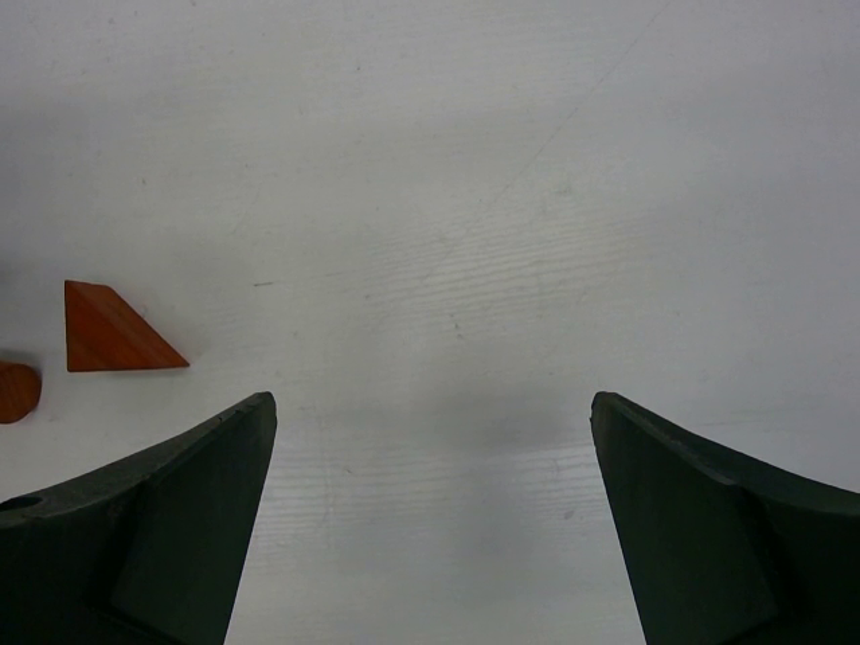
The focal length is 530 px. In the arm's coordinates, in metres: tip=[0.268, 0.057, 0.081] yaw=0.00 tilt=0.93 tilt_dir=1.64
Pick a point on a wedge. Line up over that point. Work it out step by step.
Wedge: pixel (114, 328)
Where the gripper would land: (458, 379)
Offset right in the picture ~ -0.149 m
Offset up in the picture ~ 0.023 m
Picture right, in the arm's axes = (cos(yaw), sin(yaw)) = (cos(0.00), sin(0.00)) = (1.000, 0.000)
Picture up, in the arm's axes = (-sin(yaw), cos(yaw)) = (0.000, 1.000)
Move = offset right * picture right + offset up * picture up = -0.149 * (1.000, 0.000) + 0.023 * (0.000, 1.000) = (-0.149, 0.023) m
Goal = tip + move = (0.268, 0.057) + (-0.149, 0.023) = (0.119, 0.080) m
Length of the move = sqrt((-0.149)**2 + 0.023**2) = 0.151 m
Already lined up (within 0.02 m)? 0.151 >= 0.02, so no
